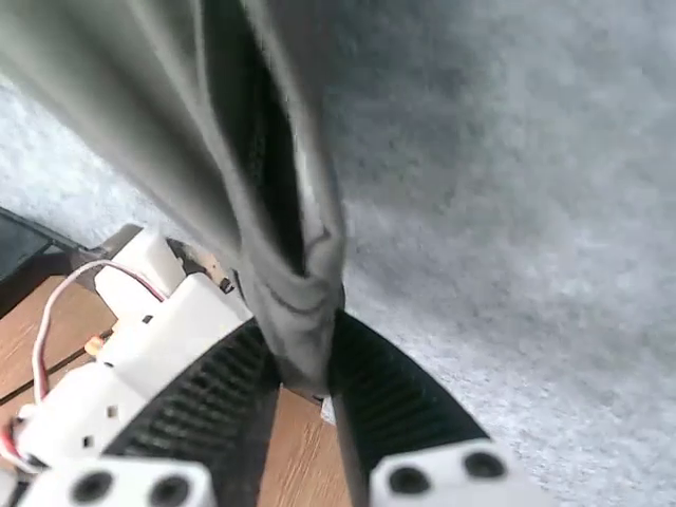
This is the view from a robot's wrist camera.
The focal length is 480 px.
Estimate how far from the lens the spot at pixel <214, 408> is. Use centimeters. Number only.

9.3

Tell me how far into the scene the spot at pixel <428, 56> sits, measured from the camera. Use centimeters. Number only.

12.1

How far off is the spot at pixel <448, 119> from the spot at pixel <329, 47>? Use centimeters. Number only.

3.8

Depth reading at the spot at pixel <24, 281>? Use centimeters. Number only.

26.4

